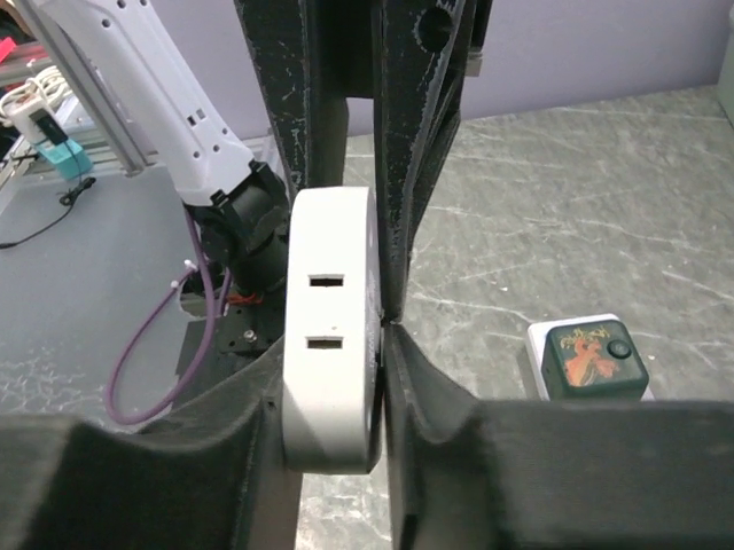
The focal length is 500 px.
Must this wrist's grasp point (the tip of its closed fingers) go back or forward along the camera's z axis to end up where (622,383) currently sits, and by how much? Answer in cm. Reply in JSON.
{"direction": "forward", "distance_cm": 18.3}

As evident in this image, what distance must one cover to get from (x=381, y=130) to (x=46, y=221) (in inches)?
30.27

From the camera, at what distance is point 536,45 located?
25.75 inches

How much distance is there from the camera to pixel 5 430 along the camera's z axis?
0.107 ft

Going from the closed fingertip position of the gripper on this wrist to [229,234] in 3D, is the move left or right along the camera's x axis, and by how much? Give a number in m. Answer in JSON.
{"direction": "left", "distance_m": 0.120}

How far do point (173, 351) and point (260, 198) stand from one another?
0.193m

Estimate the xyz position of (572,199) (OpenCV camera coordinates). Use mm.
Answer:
(237, -87, 571)

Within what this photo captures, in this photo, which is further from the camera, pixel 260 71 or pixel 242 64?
pixel 242 64

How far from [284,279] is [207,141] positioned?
6.90 inches

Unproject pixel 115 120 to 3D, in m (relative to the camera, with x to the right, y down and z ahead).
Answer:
(-0.369, -0.226, 0.725)

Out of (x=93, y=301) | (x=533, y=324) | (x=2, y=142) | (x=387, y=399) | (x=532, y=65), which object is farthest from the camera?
(x=2, y=142)

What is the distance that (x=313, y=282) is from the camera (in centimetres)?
10.7

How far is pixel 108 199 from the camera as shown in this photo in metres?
0.732

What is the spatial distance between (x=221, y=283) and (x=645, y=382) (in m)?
0.412

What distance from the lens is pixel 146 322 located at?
553 millimetres

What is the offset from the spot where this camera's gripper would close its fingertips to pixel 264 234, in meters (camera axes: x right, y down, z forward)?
(-0.093, -0.057, 0.329)

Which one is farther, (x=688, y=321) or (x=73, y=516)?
(x=688, y=321)

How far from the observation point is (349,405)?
97 mm

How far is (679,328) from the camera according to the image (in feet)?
1.458

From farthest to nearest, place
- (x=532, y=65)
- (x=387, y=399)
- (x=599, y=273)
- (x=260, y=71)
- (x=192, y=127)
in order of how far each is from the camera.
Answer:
(x=532, y=65), (x=599, y=273), (x=192, y=127), (x=260, y=71), (x=387, y=399)

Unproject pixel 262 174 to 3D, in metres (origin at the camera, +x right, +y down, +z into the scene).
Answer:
(-0.097, -0.093, 0.461)

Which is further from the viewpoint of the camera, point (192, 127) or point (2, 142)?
point (2, 142)

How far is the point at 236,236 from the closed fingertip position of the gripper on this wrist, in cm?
33.1

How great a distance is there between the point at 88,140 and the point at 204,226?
558 mm

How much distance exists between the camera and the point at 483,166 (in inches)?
25.10

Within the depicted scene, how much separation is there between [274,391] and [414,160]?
6.6cm

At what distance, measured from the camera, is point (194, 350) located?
0.520 m
